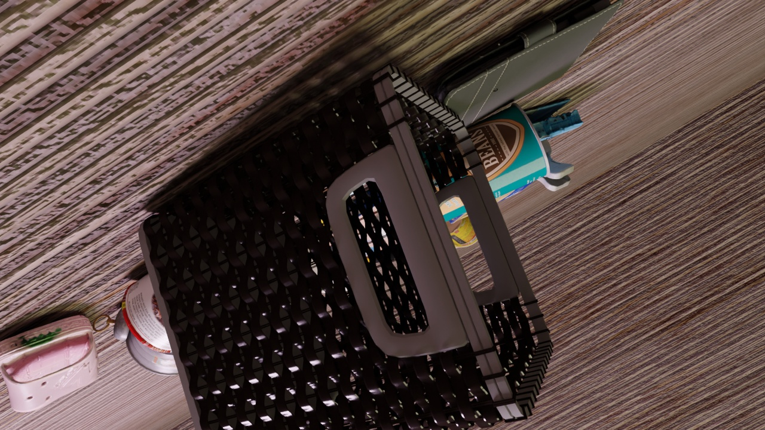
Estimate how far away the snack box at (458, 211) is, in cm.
110.9
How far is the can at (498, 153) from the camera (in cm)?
68.3
